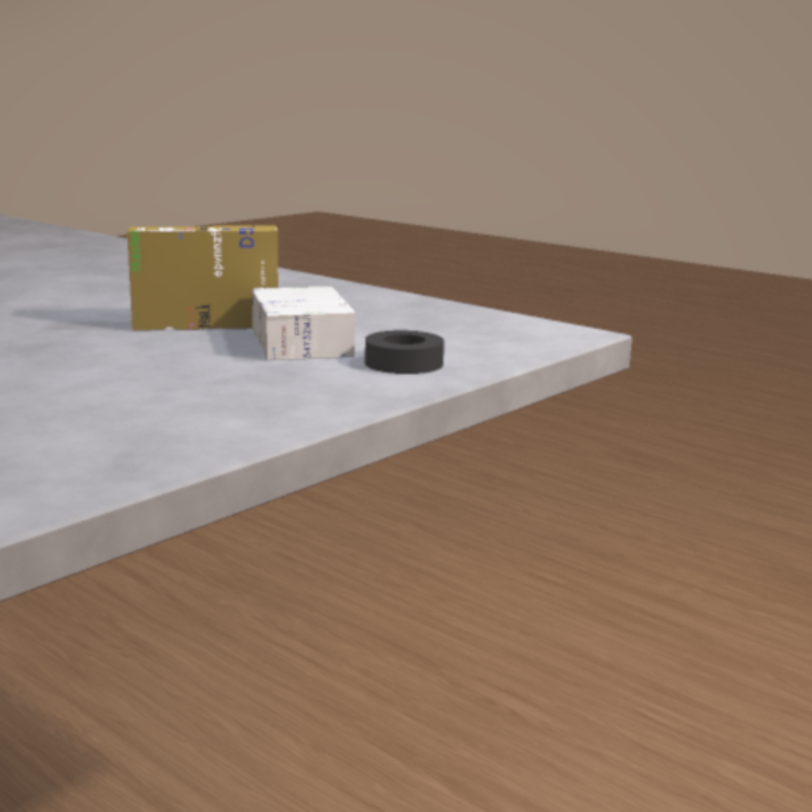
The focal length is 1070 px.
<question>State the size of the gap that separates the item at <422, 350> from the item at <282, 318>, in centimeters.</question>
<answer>1.1 centimetres</answer>
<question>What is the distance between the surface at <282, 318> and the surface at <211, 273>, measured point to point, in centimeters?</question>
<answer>11.6 centimetres</answer>
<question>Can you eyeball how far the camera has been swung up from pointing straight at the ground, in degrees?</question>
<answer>72 deg</answer>
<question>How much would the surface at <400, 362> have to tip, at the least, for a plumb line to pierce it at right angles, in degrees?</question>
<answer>90 deg</answer>
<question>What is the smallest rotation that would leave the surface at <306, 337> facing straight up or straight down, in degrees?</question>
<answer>90 deg</answer>
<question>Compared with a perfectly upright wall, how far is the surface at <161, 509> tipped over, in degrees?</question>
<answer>0 deg</answer>
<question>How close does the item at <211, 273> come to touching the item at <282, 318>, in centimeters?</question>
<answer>0.5 centimetres</answer>
